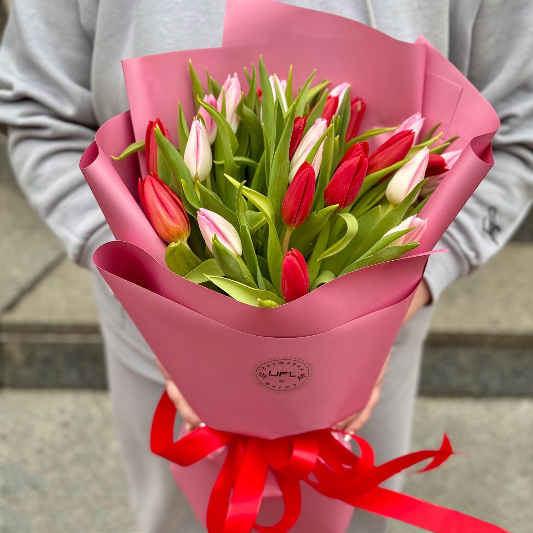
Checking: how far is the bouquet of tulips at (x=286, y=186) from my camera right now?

approx. 762 mm

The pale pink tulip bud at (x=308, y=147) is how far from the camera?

approx. 748 mm

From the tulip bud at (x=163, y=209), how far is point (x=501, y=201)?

approx. 551 mm

